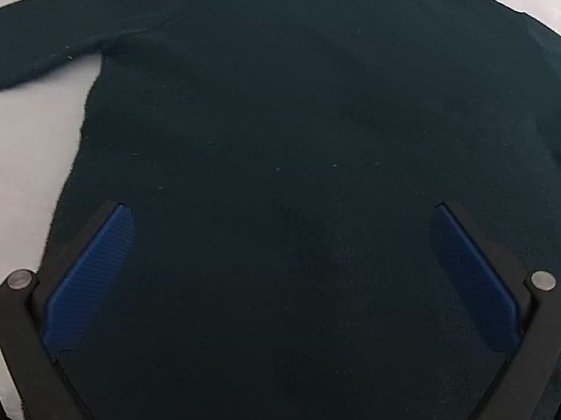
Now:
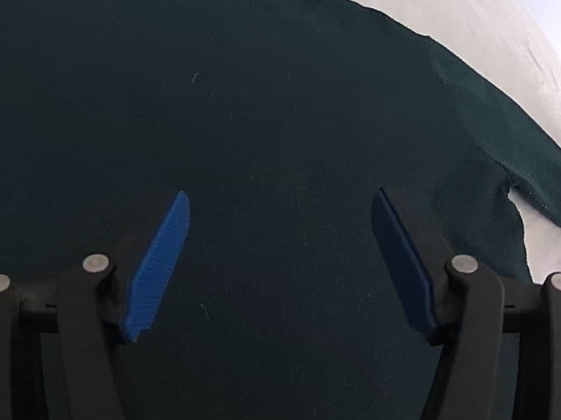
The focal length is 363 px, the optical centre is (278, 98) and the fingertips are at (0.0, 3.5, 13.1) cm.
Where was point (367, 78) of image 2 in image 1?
[480, 39]
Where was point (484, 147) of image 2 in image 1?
out of view
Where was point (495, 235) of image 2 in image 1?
out of view
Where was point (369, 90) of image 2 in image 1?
[483, 47]
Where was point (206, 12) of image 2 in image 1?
out of view
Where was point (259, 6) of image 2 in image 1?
out of view
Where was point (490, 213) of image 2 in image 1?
out of view
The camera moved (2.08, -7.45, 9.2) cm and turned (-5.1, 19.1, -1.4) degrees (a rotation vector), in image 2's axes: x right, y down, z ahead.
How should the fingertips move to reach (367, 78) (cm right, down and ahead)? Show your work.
In image 1: (480, 39)
Lens distortion: too large to triangulate
Estimated depth ≈ 28.1 cm
Right of the camera = (x − centre x) × depth / focal length = (367 − 278) × 28.1 / 363 = 6.9 cm
Down from the camera = (y − centre y) × depth / focal length = (78 − 98) × 28.1 / 363 = -1.5 cm
Offset = (right, down, depth) − fingertips = (6.9, -1.5, 28.1) − (0.0, 3.5, 13.1) = (6.9, -5.0, 15.0) cm
Would the fingertips close on that exact spot? no
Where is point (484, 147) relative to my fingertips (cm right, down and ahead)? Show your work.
In image 1: out of view, so can't triangulate
Estimated depth ≈ 29.4 cm
Right of the camera ≈ 19.0 cm
Down from the camera ≈ 4.5 cm
Offset = (right, down, depth) − fingertips = (19.0, 4.5, 29.4) − (0.0, 3.5, 13.1) = (19.0, 1.0, 16.3) cm
Would the fingertips close on that exact spot? no
